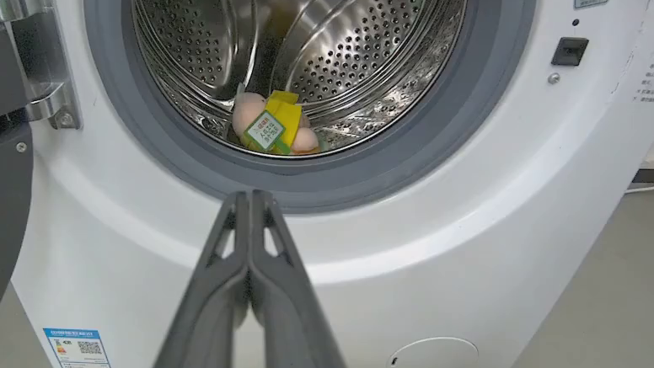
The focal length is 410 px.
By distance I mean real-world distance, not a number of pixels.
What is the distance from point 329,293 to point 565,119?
0.906ft

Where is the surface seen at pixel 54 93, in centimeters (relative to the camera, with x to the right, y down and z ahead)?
(-21.7, -7.3, 29.4)

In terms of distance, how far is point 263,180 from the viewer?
414 mm

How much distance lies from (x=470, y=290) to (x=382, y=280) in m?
0.10

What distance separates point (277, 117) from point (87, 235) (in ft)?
0.85

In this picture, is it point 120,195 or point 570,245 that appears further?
point 570,245

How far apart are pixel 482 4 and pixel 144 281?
0.41 m

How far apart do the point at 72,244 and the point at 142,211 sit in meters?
0.08

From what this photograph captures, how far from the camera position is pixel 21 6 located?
0.813 feet

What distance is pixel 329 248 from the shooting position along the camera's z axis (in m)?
0.44

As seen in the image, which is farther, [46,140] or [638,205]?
[638,205]

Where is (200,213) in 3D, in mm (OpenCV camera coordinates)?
(-129, 30, 400)

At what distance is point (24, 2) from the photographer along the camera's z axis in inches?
9.80

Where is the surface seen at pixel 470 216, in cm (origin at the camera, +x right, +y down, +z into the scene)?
(13.7, 3.2, 43.0)

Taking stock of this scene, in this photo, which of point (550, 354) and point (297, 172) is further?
point (550, 354)

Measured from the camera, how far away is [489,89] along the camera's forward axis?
0.36 metres

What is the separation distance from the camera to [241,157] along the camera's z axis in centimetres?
45.0

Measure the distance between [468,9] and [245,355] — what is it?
433 mm

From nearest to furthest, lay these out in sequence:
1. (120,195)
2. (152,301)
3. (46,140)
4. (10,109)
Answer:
(10,109)
(46,140)
(120,195)
(152,301)

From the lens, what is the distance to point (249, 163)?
44.6cm

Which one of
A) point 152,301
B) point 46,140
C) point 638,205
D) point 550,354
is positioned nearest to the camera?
point 46,140

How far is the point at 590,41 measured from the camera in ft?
1.14

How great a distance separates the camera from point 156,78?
378 millimetres
